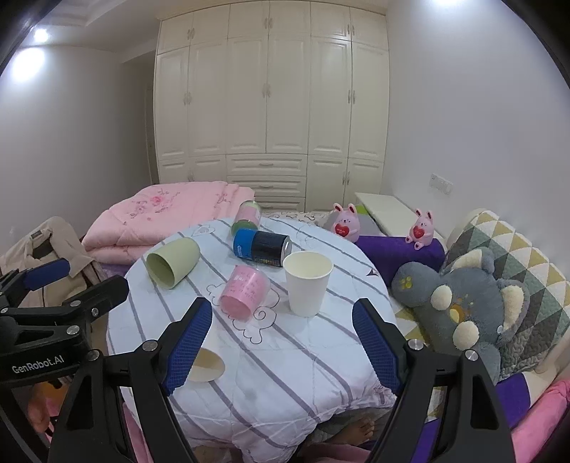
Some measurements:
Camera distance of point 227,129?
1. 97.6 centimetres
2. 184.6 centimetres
2

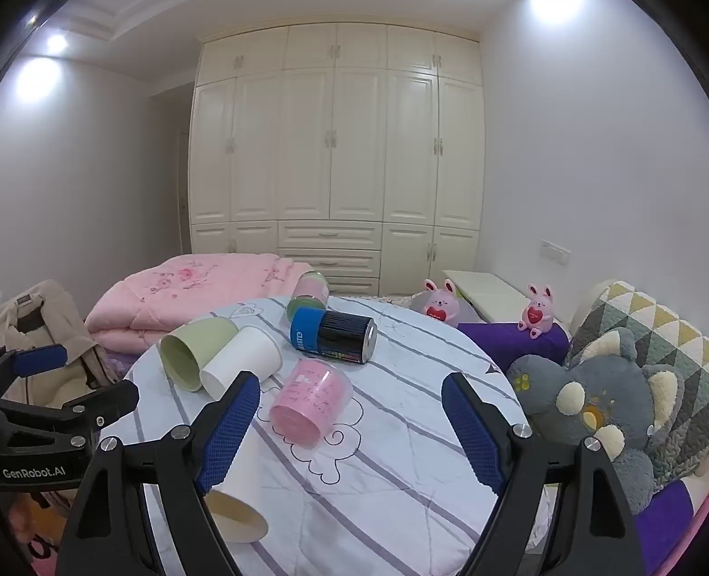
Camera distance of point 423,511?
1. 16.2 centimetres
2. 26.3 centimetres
1

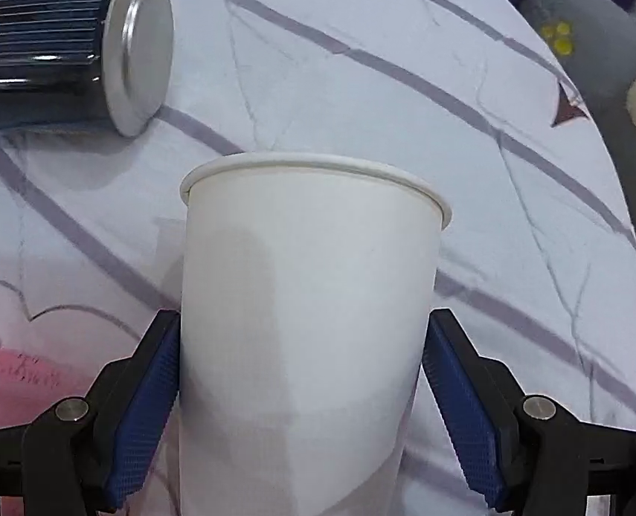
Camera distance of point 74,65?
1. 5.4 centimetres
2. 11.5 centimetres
2

